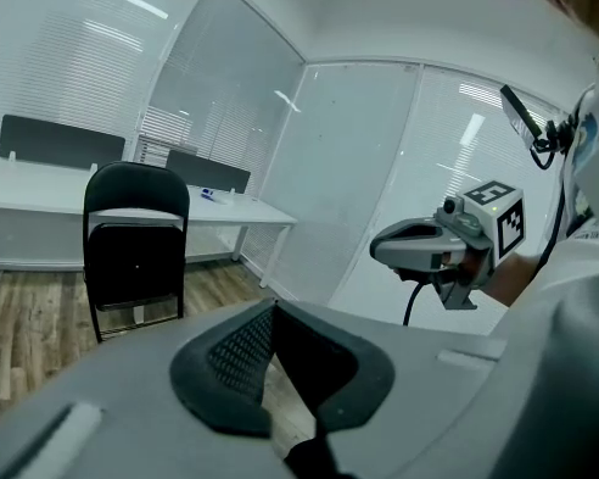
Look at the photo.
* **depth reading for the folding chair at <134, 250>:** 57.7cm
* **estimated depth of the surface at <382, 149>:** 124.4cm
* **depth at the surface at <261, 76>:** 120.3cm
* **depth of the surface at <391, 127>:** 118.9cm
